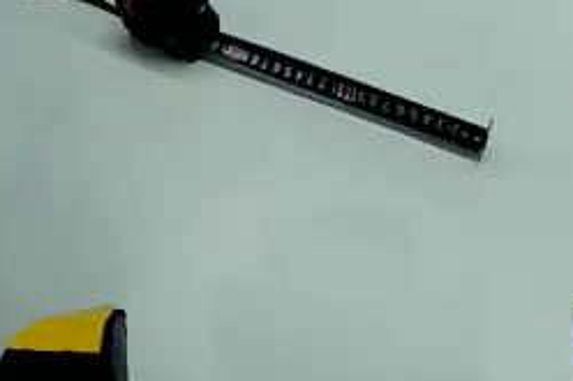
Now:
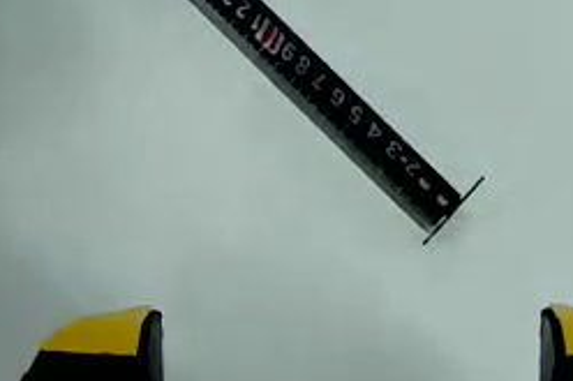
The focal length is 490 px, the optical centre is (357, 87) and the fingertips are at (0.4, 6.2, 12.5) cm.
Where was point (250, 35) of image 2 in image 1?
[332, 95]
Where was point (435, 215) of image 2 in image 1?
[474, 148]
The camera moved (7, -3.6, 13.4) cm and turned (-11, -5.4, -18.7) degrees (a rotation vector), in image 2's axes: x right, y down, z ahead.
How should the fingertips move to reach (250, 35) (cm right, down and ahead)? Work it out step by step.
Same point in image 1: (332, 95)
Lens distortion: small
Corrected for the turn = (332, 95) rotated by (11, 5.4, 18.7) degrees = (392, 1)
Shift in x = 392 − 250 = 142 px
Pixels from centre = 392 − 357 = 35 px
Depth = (focal length × move right − pixels from centre × move ahead) / shift = (490 × 7 − 35 × 13.4) / 142 = (3430 − 469) / 142 = 2961 / 142 = 20.9 cm
Right of the camera = (x − centre x) × depth / focal length = (250 − 357) × 20.9 / 490 = -4.6 cm
Down from the camera = (y − centre y) × depth / focal length = (35 − 87) × 20.9 / 490 = -2.2 cm
From the fingertips = (right, down, depth) − fingertips = (-4.6, -2.2, 20.9) − (0.4, 6.2, 12.5) = (-5.0, -8.4, 8.4) cm
Between the fingers? no
